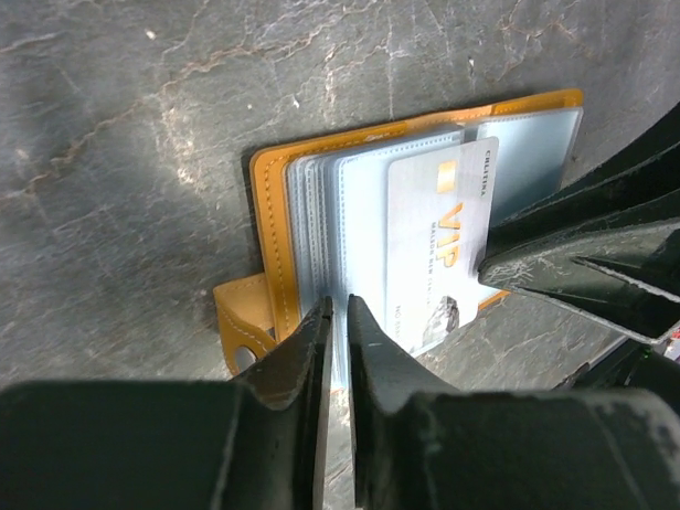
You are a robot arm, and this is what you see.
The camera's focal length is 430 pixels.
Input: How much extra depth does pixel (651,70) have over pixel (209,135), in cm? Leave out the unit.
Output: 13.3
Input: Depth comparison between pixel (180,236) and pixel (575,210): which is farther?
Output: pixel (575,210)
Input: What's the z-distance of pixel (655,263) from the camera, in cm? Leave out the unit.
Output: 17.0
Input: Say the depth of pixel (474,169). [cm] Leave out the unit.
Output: 16.1
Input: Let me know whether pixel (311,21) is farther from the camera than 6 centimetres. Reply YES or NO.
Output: YES.
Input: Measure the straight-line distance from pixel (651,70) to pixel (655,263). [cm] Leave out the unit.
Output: 14.9
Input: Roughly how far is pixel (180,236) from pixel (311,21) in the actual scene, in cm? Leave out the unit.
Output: 7.1
